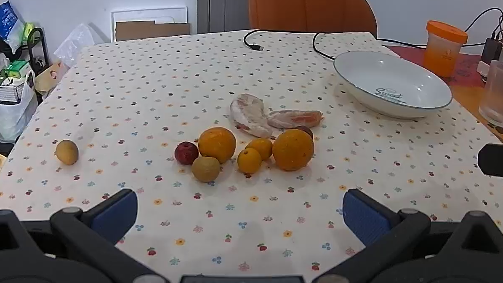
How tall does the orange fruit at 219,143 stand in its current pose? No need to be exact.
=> The orange fruit at 219,143 rises 3 cm from the tabletop.
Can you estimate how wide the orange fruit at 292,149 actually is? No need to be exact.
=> A grasp on the orange fruit at 292,149 requires a jaw opening of about 4 cm.
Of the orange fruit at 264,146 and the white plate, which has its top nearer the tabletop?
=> Of the orange fruit at 264,146 and the white plate, the orange fruit is less tall.
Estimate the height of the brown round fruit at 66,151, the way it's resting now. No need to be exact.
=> The brown round fruit at 66,151 stands 2 cm high.
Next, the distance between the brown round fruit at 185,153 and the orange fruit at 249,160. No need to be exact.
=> The distance of the brown round fruit at 185,153 from the orange fruit at 249,160 is about 7 cm.
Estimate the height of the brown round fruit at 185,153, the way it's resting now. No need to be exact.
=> The brown round fruit at 185,153 rises 2 cm from the tabletop.
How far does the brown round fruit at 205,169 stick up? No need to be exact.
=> In this pose, the height of the brown round fruit at 205,169 is 2 cm.
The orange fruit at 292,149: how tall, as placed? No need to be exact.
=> In this pose, the height of the orange fruit at 292,149 is 4 cm.
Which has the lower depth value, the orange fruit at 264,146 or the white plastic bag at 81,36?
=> Of the orange fruit at 264,146 and the white plastic bag at 81,36, the one in front from the camera's view is the orange fruit.
